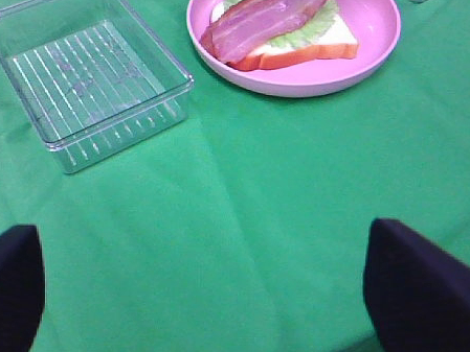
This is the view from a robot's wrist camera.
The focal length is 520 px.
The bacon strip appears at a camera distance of five hundred fourteen millimetres.
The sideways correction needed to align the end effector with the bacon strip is seventy-eight millimetres to the right.
